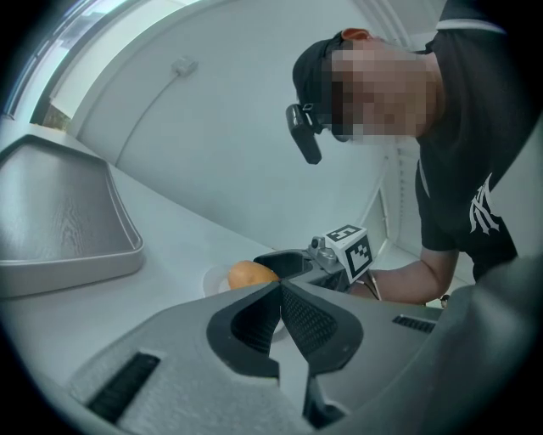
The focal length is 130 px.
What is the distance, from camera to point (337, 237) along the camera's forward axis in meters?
0.191

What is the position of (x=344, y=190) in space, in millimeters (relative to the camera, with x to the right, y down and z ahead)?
(647, -233, 1054)

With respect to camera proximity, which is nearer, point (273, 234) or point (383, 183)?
point (273, 234)

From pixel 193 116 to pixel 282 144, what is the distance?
44.6cm

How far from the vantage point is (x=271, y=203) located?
0.727 m

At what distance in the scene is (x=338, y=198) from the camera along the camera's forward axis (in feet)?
3.423

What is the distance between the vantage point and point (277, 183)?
701mm

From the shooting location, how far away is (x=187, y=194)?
0.494 metres

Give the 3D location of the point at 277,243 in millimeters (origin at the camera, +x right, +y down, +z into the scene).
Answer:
(33, 184, 863)

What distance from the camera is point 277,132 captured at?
1.956 ft

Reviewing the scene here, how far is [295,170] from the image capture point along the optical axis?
2.390 ft

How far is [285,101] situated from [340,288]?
2.694ft

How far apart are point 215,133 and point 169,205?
1.157 ft

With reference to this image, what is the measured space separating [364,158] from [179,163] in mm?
1502

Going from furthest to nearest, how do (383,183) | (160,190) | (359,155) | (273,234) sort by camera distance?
(383,183) → (359,155) → (273,234) → (160,190)

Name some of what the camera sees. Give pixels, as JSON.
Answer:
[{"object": "food", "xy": [250, 274]}]

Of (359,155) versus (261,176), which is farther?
(359,155)

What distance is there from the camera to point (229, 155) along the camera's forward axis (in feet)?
1.738
